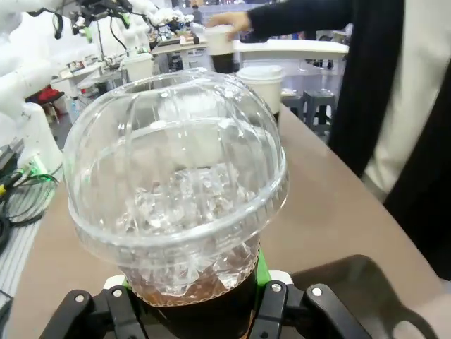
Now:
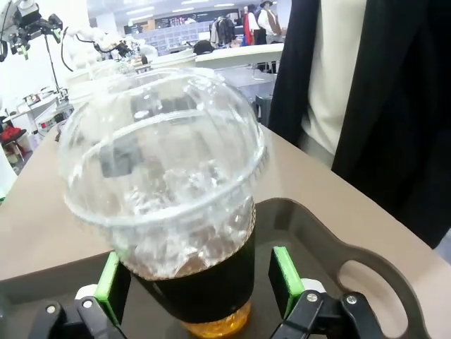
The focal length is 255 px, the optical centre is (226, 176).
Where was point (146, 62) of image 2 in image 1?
[197, 42]
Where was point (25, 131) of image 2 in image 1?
[63, 93]
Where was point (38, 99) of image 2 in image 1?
[82, 66]
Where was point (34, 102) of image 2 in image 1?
[78, 69]
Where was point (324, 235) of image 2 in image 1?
[390, 296]
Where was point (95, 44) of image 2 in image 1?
[146, 18]
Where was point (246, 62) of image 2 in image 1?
[300, 58]
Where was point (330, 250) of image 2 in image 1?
[392, 309]
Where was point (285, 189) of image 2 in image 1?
[358, 238]
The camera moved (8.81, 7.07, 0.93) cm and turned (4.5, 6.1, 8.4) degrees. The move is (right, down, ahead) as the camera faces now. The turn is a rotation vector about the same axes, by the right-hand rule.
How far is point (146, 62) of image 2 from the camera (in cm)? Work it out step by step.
In image 1: (197, 42)
Lens distortion: too large to triangulate
Depth by eye ≈ 213.8 cm
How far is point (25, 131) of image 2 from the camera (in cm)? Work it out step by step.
In image 1: (63, 93)
Lens distortion: too large to triangulate
Depth by eye ≈ 299.3 cm
